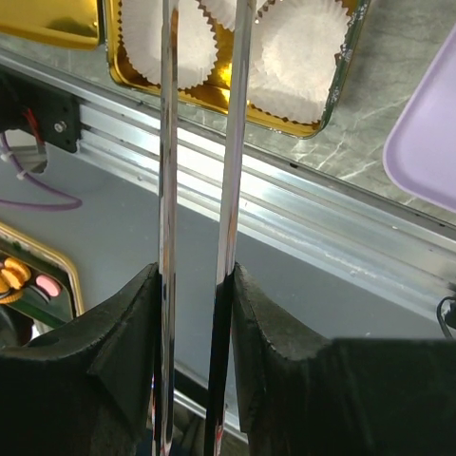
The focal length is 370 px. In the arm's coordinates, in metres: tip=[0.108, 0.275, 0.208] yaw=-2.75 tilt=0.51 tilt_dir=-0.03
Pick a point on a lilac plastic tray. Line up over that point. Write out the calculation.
Lilac plastic tray: at (445, 147)
Spot straight below the gripper: (302, 133)
Error right in the image ≈ 0.089 m
Error up in the image ≈ -0.013 m
Image right, in the arm's axes = (cos(yaw), sin(yaw)) = (cos(-2.75), sin(-2.75)) = (-0.924, -0.382)
Image up, in the arm's axes = (-sin(yaw), cos(yaw)) = (0.382, -0.924)
Move = error right · image right + error up · image up = 0.089 · (-0.924, -0.382) + (-0.013) · (0.382, -0.924) = (-0.087, -0.022) m
New position = tip + move = (0.108, 0.275) + (-0.087, -0.022) = (0.021, 0.253) m
Distance to move = √((-0.087)² + (-0.022)²) = 0.090 m
Lined up before the move (within 0.02 m)? 0.090 ≥ 0.02, so no
